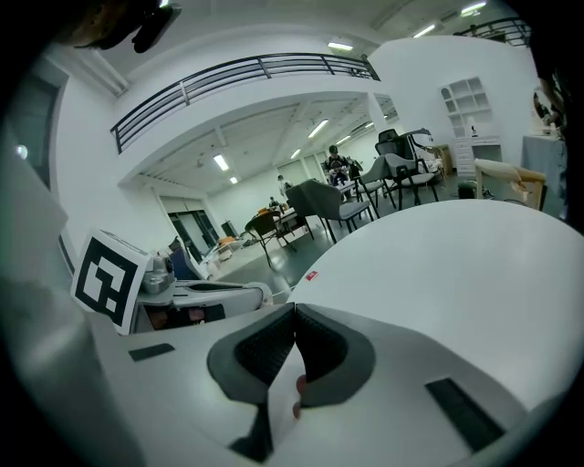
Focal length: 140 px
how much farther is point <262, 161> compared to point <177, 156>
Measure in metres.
2.79 m
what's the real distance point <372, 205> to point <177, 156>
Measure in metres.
4.03 m
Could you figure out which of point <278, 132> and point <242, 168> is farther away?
Point <242, 168>
